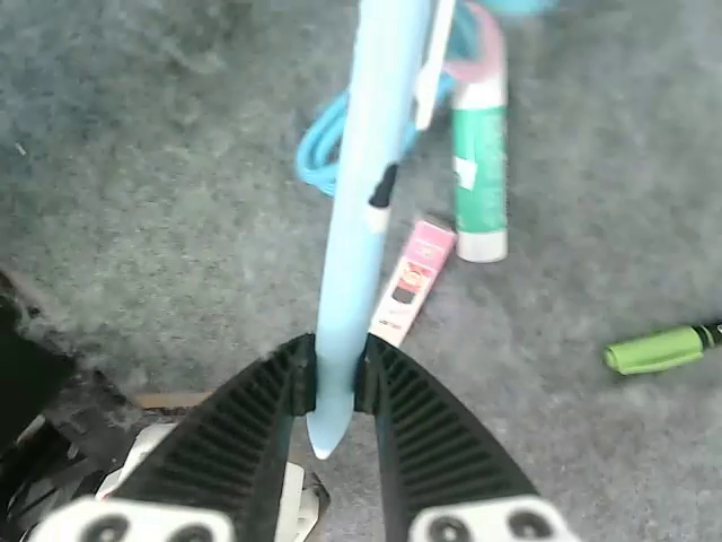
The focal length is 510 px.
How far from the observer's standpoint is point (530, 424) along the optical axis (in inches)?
10.28

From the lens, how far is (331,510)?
0.28m

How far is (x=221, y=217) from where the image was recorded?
22.0 cm

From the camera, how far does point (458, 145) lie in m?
0.20

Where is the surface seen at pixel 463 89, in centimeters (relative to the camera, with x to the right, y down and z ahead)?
(3.5, -6.9, 19.3)

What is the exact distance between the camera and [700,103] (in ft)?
0.68

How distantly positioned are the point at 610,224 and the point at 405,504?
182 millimetres

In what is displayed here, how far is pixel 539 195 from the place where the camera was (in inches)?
8.61

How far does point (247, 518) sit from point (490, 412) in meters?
0.20

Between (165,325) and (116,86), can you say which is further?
(165,325)

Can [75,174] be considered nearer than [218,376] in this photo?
Yes

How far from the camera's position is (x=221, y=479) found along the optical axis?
85 mm

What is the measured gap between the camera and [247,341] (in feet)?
0.79

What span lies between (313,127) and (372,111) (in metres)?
0.11

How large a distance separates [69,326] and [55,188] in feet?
0.22

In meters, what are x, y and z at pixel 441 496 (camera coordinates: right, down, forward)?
(0.012, 0.037, 0.083)

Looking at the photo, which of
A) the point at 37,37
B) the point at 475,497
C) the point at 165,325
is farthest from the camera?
the point at 165,325

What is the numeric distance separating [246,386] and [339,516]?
0.657 ft

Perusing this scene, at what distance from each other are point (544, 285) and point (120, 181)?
0.19 meters

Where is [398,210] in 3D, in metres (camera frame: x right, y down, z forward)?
(0.012, -0.026, 0.220)

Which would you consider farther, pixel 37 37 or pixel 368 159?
pixel 37 37

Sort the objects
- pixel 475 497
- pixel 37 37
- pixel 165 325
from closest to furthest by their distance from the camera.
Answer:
1. pixel 475 497
2. pixel 37 37
3. pixel 165 325

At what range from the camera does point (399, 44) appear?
9.2cm
